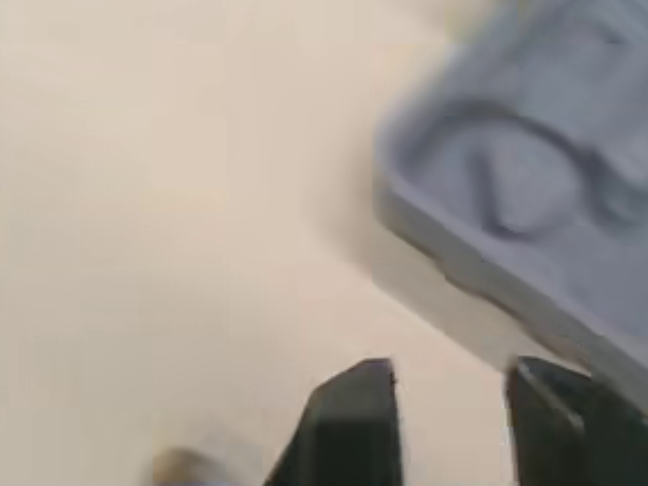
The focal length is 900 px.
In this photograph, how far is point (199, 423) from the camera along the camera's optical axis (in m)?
0.193

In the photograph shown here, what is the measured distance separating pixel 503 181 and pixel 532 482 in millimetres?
140

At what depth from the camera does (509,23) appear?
23.2cm

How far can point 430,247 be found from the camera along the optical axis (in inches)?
8.11

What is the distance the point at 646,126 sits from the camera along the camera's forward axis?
0.218 m

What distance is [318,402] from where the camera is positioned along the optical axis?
0.285 feet

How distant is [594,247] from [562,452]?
5.64 inches

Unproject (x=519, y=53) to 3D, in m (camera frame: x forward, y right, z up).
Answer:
(0.234, 0.052, 0.049)

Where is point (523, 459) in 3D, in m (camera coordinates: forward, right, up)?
(0.085, 0.020, -0.021)

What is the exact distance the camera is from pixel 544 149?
21.8 cm

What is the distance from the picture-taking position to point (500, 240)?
20.7 cm

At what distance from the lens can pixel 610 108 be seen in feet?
0.747

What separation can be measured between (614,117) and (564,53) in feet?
0.087

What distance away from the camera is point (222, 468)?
187 mm

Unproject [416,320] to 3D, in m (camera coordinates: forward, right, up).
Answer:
(0.208, 0.022, -0.018)
